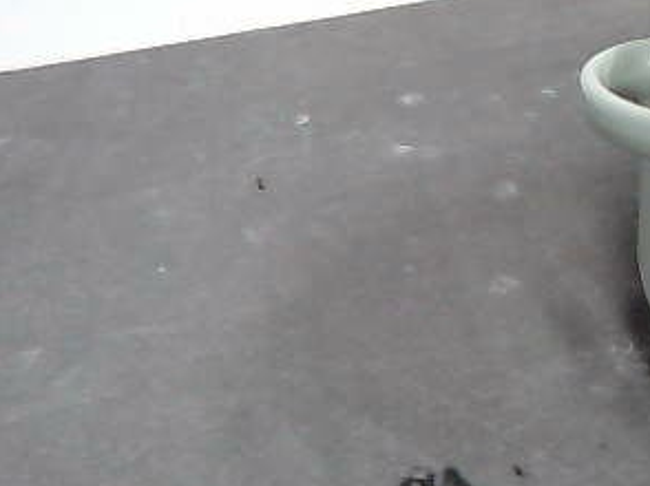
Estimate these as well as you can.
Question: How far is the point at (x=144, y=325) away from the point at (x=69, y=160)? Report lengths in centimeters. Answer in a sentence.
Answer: The actual distance between the point at (x=144, y=325) and the point at (x=69, y=160) is close to 21.6 cm.

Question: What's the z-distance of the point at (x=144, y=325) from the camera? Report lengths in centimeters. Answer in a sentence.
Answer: From the viewpoint of this photo, the point at (x=144, y=325) is 42.5 cm away.

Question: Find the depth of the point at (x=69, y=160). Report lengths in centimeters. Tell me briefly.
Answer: The depth of the point at (x=69, y=160) is 61.1 cm.

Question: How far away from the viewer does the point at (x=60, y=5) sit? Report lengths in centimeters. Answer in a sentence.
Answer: By my estimate, the point at (x=60, y=5) is 78.0 cm from the camera.

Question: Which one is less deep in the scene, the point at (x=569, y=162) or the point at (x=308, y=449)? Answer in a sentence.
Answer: Out of the point at (x=569, y=162) and the point at (x=308, y=449), closest to the camera is the point at (x=308, y=449).

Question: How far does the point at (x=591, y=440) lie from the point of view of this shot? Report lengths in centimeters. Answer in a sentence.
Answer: Relative to the camera, the point at (x=591, y=440) sits at a depth of 31.2 cm.

